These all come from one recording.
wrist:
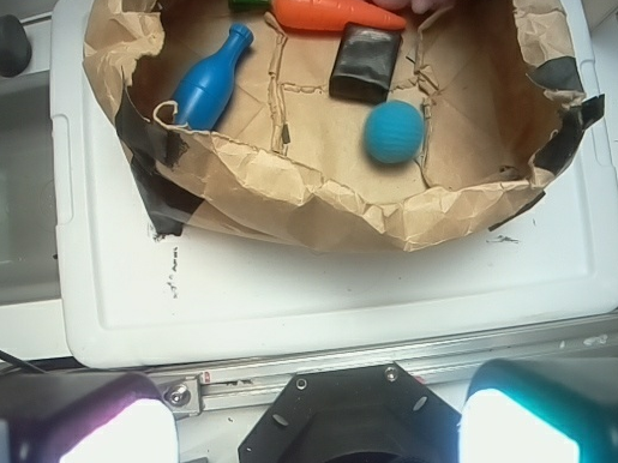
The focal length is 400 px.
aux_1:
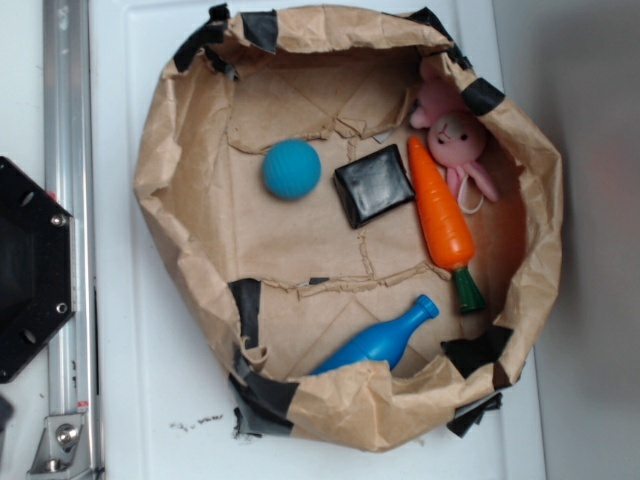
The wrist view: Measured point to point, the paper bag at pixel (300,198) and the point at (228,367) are 15 centimetres apart.
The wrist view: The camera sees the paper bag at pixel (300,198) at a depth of 18 centimetres.
